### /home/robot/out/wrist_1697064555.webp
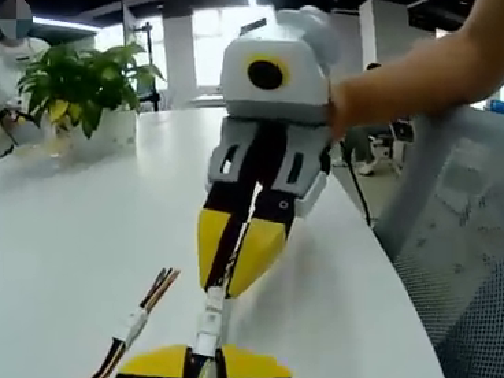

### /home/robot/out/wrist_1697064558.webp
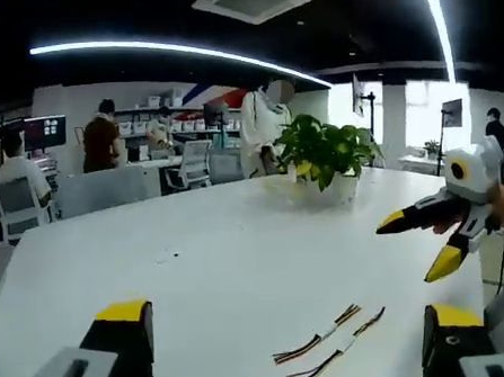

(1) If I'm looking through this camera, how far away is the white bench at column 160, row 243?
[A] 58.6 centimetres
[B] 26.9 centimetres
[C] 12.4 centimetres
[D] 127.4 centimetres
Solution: A
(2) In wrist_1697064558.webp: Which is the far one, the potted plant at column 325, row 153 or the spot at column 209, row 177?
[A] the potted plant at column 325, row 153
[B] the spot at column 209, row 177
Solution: B
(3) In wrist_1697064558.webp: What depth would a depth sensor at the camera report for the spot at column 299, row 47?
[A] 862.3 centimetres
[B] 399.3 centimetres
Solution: B
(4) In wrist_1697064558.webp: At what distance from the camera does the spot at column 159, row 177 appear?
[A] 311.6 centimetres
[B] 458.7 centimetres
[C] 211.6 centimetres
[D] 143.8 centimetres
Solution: A
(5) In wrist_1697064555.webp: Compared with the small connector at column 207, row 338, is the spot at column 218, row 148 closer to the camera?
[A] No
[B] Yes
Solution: A
